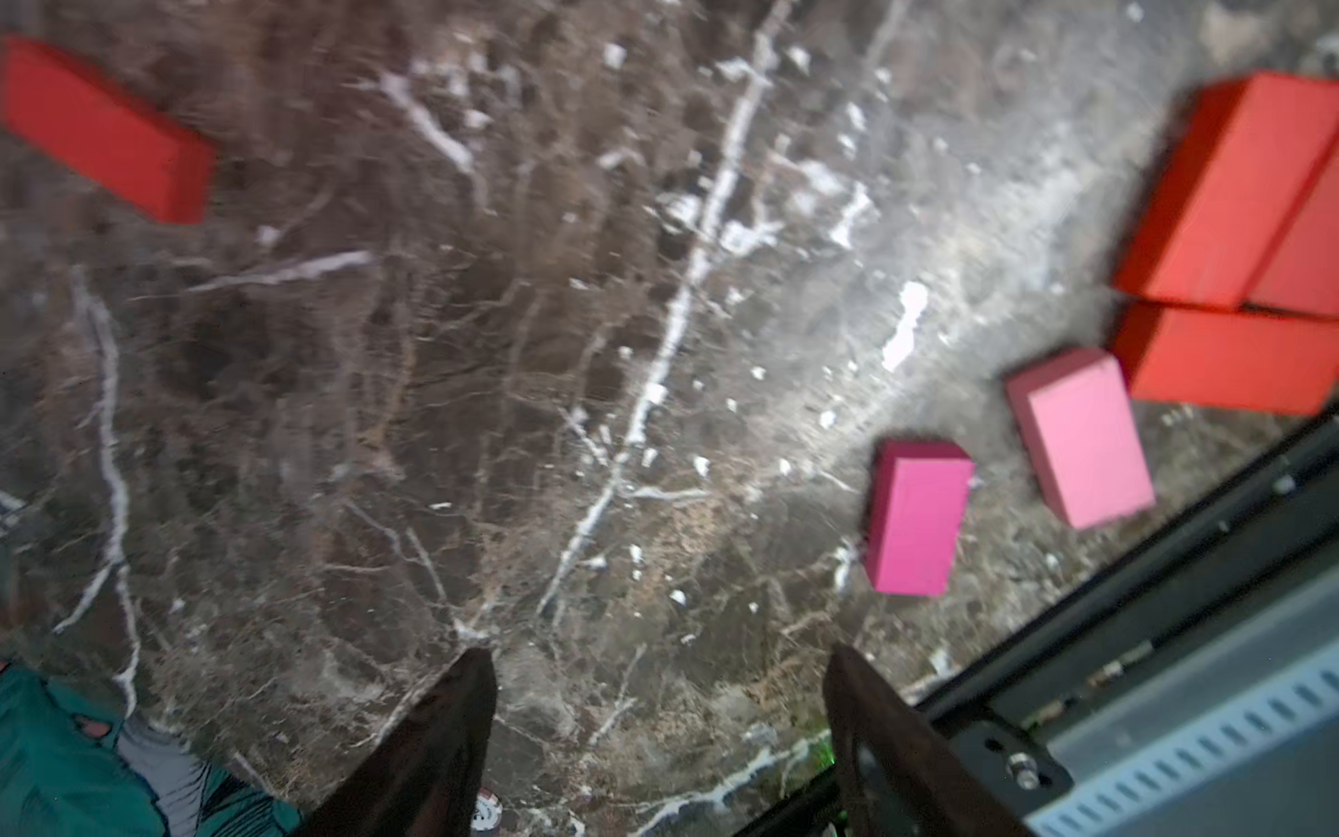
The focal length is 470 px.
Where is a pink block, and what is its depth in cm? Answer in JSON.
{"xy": [1067, 399], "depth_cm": 16.4}
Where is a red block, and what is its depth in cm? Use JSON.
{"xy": [1192, 353], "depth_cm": 15.5}
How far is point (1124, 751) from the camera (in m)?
0.231
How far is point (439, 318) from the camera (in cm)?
19.2
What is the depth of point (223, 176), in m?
0.181
